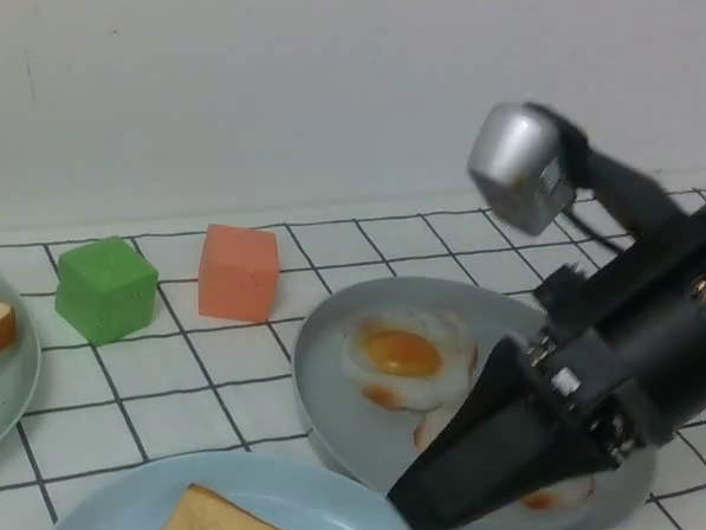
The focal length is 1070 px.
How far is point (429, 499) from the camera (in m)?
0.40
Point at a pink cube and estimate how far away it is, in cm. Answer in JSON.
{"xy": [237, 270], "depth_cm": 56.5}
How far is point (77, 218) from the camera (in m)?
0.60
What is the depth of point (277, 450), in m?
0.53
